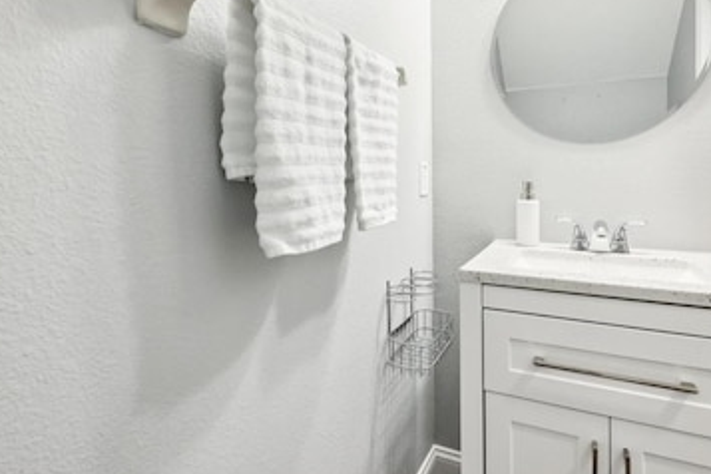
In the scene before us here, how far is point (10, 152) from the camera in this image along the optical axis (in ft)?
1.49

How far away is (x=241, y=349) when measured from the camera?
0.76 m

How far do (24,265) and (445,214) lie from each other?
1.27m

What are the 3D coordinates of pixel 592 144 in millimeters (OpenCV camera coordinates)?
(725, -287, 1343)

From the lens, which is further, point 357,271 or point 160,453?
point 357,271

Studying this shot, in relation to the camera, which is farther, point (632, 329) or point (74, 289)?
point (632, 329)

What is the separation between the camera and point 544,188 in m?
1.42

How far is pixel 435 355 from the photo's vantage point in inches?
59.2

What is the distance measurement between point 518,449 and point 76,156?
1.04 m

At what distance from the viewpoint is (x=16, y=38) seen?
45 cm

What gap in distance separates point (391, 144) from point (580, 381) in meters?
0.65

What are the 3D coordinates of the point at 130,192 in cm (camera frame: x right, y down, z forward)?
(-27, -6, 57)

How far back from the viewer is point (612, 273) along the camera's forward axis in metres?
1.11

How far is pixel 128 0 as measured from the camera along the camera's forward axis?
0.54m

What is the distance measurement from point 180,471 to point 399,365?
2.49ft

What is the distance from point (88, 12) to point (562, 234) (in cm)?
133

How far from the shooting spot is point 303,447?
0.94m

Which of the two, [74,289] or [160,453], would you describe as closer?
[74,289]

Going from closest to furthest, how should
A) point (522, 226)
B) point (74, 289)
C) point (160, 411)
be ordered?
point (74, 289)
point (160, 411)
point (522, 226)

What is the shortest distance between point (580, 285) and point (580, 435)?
1.05ft

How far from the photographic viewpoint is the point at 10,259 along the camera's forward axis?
1.53 ft

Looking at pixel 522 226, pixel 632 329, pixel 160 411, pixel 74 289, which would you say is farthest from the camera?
pixel 522 226

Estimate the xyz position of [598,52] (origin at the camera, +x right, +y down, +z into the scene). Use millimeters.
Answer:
(741, -563, 1307)
